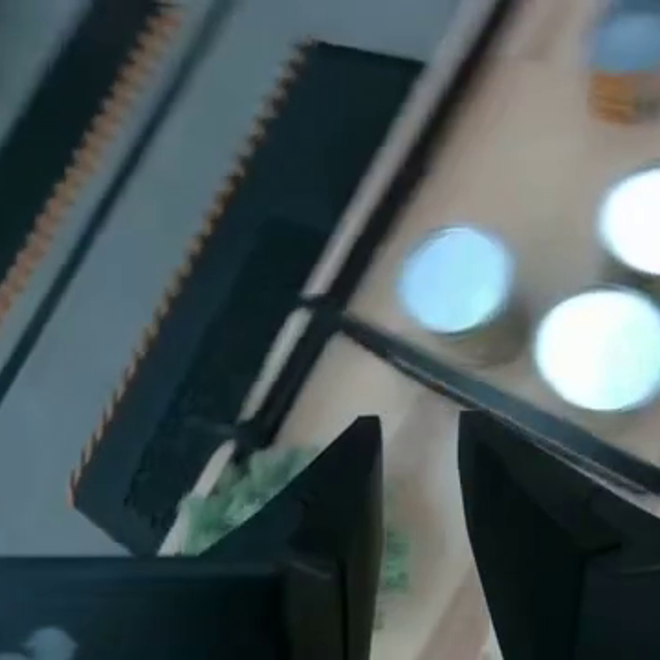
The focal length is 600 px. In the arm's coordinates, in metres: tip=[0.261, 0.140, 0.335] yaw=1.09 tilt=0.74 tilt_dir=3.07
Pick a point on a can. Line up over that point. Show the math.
Can: at (457, 281)
Spot straight below the gripper: (547, 505)
Gap right in the picture ≈ -0.029 m
Gap up in the picture ≈ 0.120 m
Picture right, in the arm's axes = (cos(yaw), sin(yaw)) = (cos(1.09), sin(1.09)) = (0.462, 0.887)
Picture up, in the arm's axes = (-sin(yaw), cos(yaw)) = (-0.887, 0.462)
Move = gap right × picture right + gap up × picture up = -0.029 × (0.462, 0.887) + 0.120 × (-0.887, 0.462) = (-0.120, 0.030) m
New position = tip + move = (0.261, 0.140) + (-0.120, 0.030) = (0.141, 0.170) m
Length of the move = √((-0.120)² + 0.030²) = 0.124 m
Lined up before moving (within 0.02 m)? 0.124 ≥ 0.02, so no
